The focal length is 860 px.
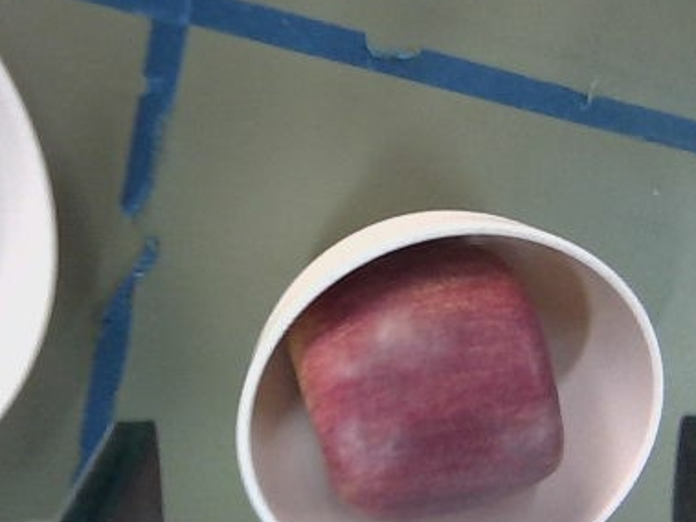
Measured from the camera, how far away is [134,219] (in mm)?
254

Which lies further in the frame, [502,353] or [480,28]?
[480,28]

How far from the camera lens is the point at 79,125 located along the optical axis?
240 mm

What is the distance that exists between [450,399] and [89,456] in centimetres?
13.4

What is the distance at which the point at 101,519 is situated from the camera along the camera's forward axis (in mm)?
115

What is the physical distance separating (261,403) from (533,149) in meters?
0.112

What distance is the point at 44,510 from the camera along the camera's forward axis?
290 millimetres

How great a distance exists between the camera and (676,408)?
1.024 feet

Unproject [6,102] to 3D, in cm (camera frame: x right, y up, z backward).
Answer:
(-8.3, 3.9, -20.7)

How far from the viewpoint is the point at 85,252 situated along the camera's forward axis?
25.5 cm

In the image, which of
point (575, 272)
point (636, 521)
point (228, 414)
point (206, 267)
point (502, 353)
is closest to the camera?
point (502, 353)

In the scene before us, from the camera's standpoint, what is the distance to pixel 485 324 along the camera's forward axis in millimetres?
214

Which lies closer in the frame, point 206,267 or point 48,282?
point 48,282

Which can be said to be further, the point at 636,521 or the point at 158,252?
the point at 636,521

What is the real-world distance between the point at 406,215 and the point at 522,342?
65 millimetres

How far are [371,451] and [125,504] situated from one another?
0.329ft

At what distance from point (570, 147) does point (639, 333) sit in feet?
0.207

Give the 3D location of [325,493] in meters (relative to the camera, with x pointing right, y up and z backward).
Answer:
(-0.006, -0.068, -0.253)

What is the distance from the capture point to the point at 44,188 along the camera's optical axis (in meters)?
0.217

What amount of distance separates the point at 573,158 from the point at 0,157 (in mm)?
166

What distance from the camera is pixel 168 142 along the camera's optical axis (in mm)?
246

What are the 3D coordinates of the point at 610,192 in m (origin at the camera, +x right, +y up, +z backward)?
(0.084, 0.022, -0.273)

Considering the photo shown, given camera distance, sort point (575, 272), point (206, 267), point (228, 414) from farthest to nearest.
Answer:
1. point (228, 414)
2. point (206, 267)
3. point (575, 272)
